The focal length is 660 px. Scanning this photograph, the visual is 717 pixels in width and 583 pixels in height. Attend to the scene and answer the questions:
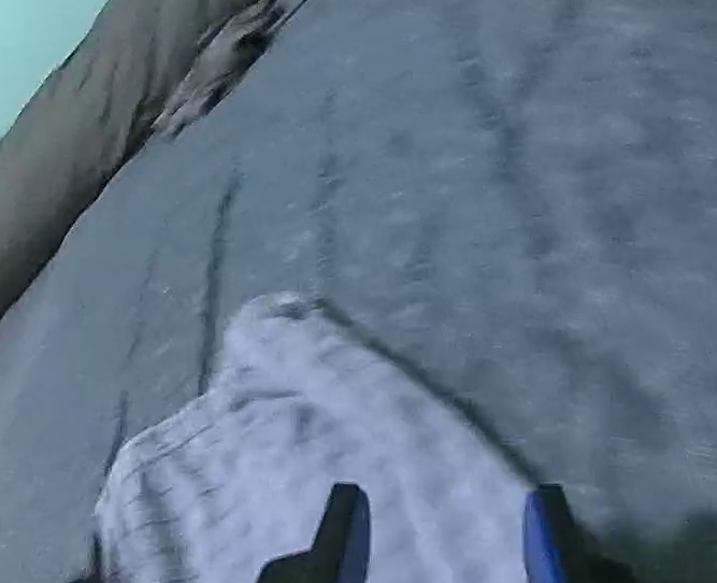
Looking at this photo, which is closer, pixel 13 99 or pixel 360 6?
pixel 360 6

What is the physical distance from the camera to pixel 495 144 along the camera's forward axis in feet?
0.939

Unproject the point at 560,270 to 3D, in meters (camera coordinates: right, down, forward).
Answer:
(0.069, -0.008, 0.219)

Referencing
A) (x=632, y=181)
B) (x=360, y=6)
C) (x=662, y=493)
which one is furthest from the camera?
(x=360, y=6)

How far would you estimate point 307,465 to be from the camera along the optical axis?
25.1 centimetres

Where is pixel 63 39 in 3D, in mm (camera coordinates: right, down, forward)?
(-560, -471, 1090)

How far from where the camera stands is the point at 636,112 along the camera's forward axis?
22.8 centimetres

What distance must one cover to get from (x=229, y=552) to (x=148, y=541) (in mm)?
57

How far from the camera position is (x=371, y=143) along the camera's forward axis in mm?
377

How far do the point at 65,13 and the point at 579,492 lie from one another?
1.216 meters

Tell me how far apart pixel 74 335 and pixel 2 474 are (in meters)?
0.191

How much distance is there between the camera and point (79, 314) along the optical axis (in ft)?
2.360

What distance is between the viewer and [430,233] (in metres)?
0.287

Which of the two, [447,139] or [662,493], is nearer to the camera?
[662,493]

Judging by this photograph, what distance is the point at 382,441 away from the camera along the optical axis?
0.227 meters

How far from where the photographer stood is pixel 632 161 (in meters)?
0.218

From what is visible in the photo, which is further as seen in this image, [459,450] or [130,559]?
[130,559]

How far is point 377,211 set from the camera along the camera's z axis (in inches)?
12.99

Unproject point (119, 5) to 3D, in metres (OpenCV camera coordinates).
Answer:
(-0.369, -0.429, 0.890)

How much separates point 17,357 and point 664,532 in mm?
941

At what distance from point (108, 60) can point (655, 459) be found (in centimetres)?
93.0

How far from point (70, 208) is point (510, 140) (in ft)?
2.854

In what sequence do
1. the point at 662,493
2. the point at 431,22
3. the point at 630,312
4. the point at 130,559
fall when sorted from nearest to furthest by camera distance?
the point at 662,493 < the point at 630,312 < the point at 130,559 < the point at 431,22
